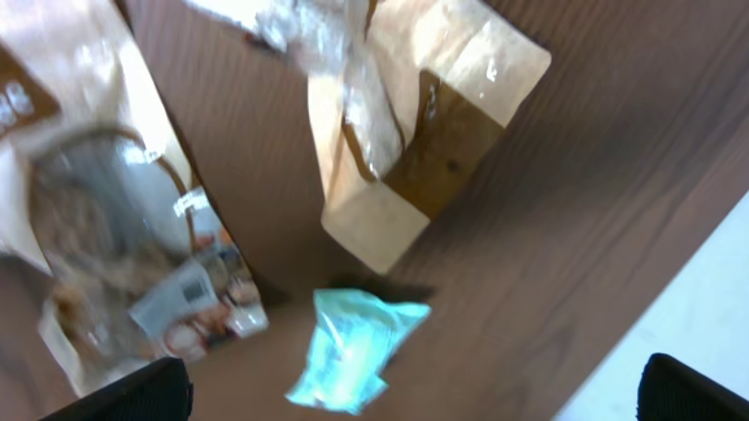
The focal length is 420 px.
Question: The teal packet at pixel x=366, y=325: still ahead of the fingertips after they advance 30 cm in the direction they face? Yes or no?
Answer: no

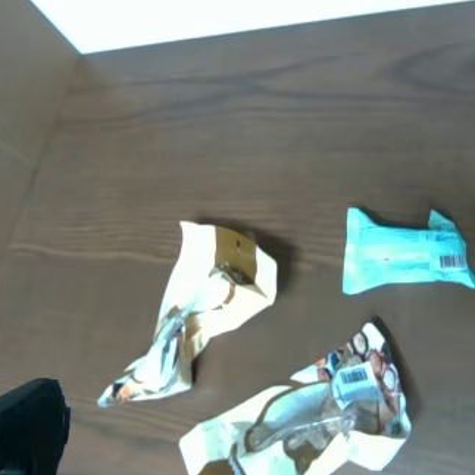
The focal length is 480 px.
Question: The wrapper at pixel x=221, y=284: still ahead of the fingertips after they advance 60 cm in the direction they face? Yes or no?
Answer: no

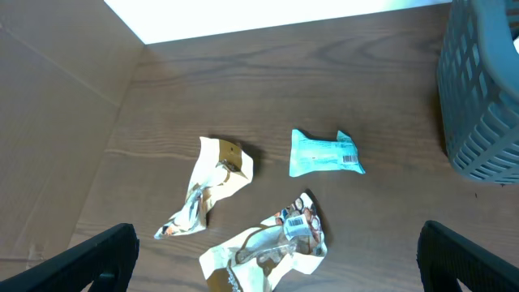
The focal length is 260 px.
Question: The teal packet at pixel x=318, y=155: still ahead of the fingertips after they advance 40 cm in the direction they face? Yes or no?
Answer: no

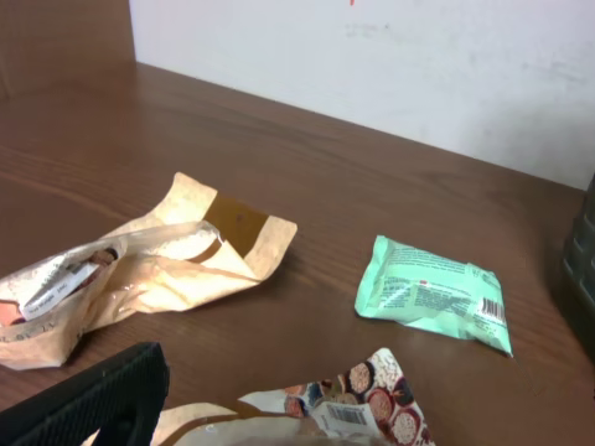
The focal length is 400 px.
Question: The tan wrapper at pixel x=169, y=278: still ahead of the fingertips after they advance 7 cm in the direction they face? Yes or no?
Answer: yes

